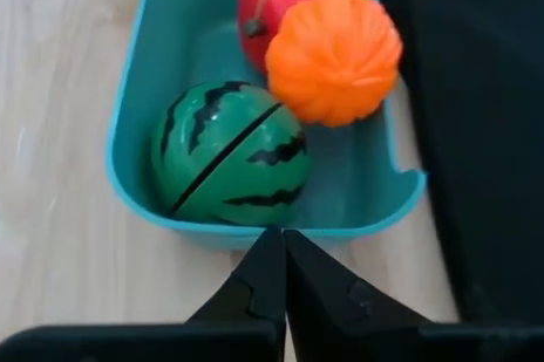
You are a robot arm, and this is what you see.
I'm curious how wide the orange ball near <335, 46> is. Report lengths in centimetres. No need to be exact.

5 centimetres

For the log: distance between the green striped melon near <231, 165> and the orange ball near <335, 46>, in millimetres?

58 millimetres

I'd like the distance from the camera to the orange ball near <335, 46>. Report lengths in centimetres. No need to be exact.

14 centimetres

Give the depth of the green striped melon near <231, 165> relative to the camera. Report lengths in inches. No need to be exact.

5 inches

